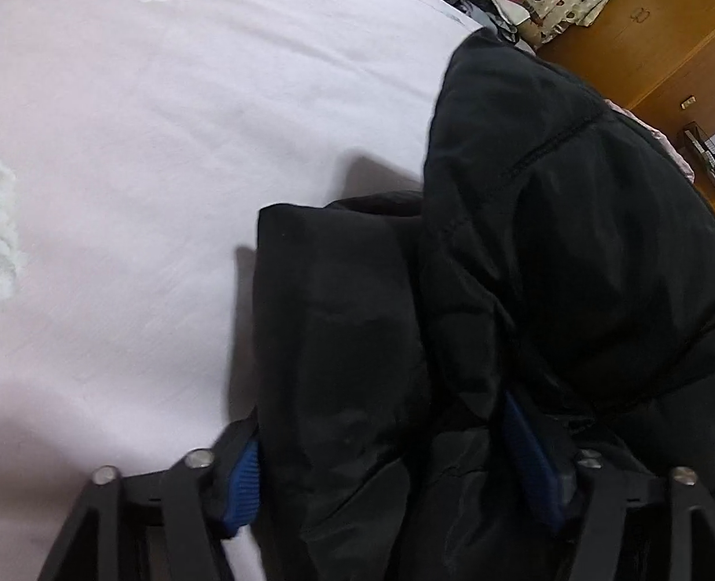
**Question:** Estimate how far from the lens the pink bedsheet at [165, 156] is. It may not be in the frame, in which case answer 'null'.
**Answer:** ~110 mm

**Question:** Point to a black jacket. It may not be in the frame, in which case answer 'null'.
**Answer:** [571, 243]

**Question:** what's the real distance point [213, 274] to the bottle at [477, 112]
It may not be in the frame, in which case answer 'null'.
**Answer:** null

